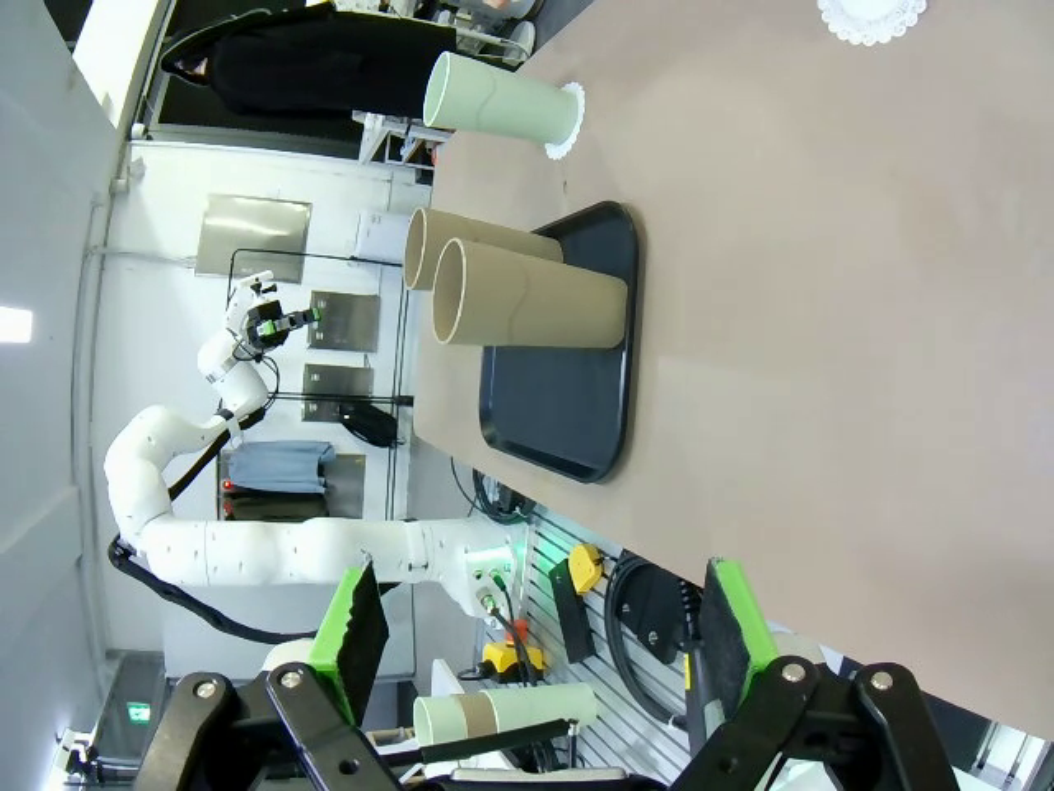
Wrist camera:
How long is the tan cup located at [496, 297] (millimetres)? Return JSON.
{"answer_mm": 166}

Would you mind estimating how wide the tan cup located at [496, 297] is (millimetres)? Return JSON.
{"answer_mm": 71}

Determine whether the lacy white coaster located at [868, 23] or the tan cup located at [496, 297] is closer to the camera. Return JSON.
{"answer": "lacy white coaster"}

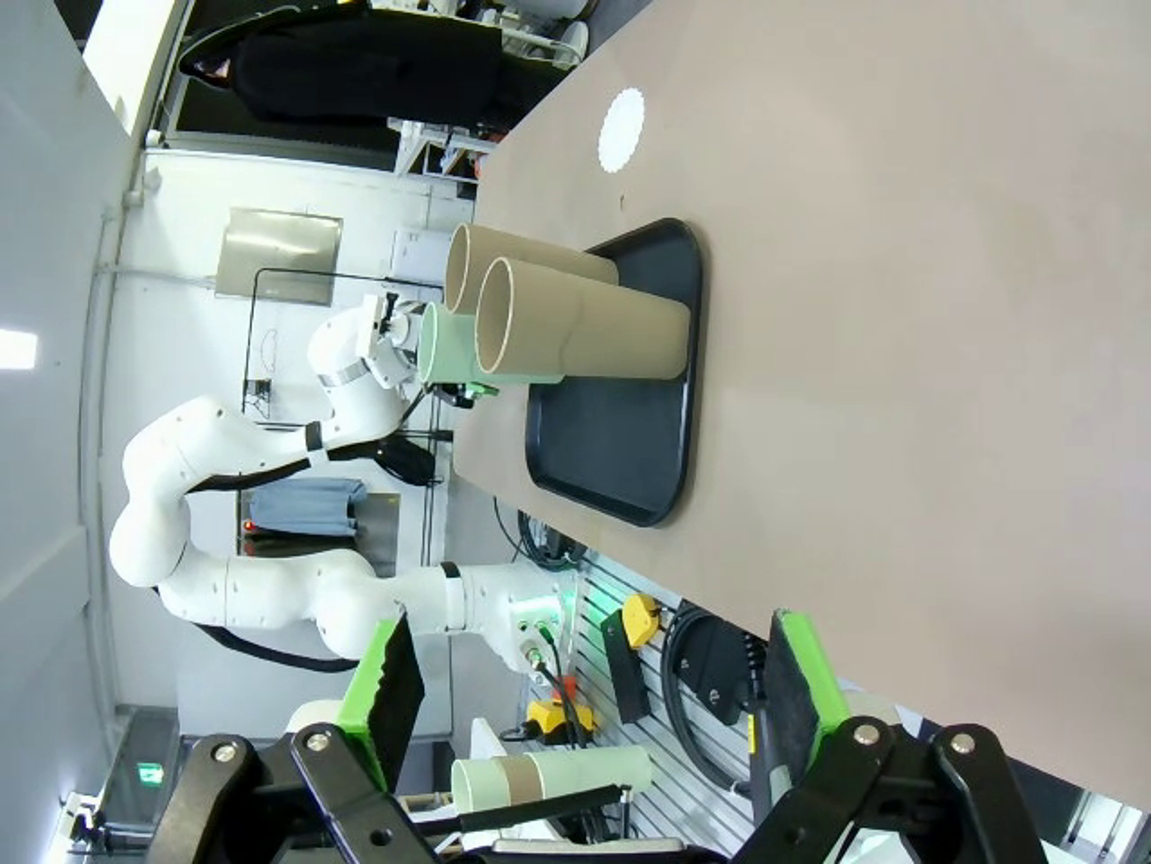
Determine whether the tray or the tan cup located at [545, 323] is closer to the camera. Return JSON.
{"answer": "tan cup"}

